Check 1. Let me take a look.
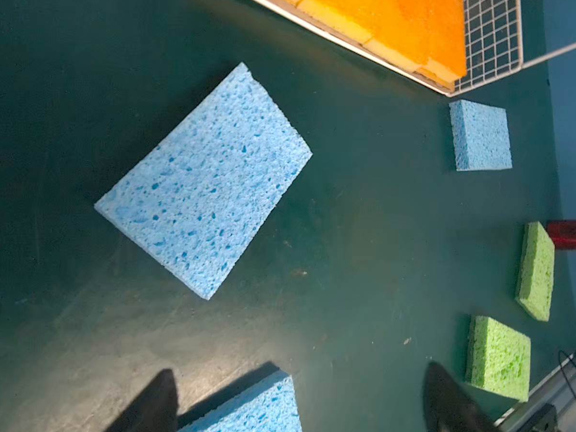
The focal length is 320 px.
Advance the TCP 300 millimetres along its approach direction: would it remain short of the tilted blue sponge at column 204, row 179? No
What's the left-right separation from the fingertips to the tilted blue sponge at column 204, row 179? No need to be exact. Left by 53 millimetres
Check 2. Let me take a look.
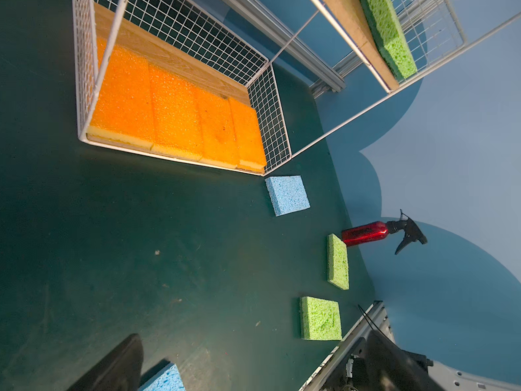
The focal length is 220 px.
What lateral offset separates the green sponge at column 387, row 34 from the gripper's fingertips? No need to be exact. Right by 141 millimetres
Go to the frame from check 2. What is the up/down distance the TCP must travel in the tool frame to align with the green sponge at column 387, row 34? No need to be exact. Up by 142 millimetres
